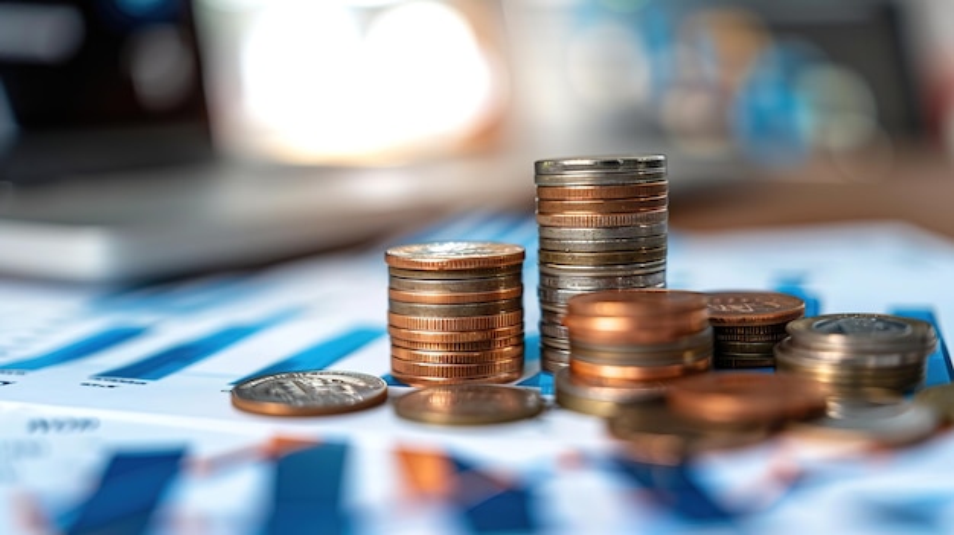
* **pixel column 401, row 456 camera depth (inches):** 9.4
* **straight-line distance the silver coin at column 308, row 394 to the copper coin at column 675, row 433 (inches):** 2.5
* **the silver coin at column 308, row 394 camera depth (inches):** 10.5
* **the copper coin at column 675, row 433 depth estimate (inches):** 9.4
